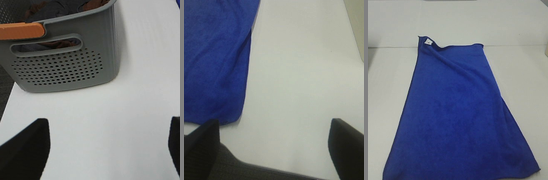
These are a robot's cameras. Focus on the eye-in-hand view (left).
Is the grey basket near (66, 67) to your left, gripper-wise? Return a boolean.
True
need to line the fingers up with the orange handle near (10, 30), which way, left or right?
Going by the photo, left.
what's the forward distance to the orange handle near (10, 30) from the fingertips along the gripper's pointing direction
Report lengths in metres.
I'd say 0.216 m.
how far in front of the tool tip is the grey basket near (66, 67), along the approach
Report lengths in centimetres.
27.6 cm ahead.
